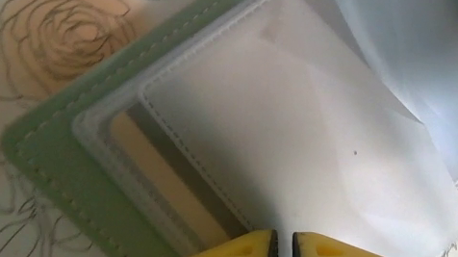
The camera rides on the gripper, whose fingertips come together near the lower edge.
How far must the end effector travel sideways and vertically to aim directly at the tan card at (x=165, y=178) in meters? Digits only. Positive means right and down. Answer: -0.028, -0.020
